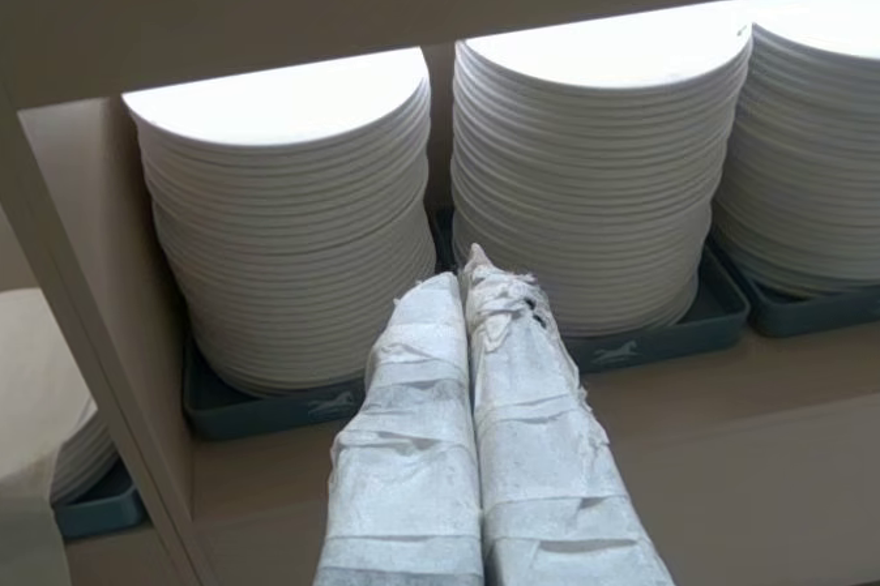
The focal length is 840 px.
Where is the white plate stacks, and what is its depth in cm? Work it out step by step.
Location: (601, 167)
Edge pixels: (451, 170), (721, 170)
Size in the image = 721 - 451 = 270 px
Actual size: about 22.9 cm
Depth = focal length * actual size / size in the image = 840 * 22.9 / 270 = 71.2 cm
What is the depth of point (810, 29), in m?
0.682
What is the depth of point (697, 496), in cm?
82.7
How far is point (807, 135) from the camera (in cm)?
71.0
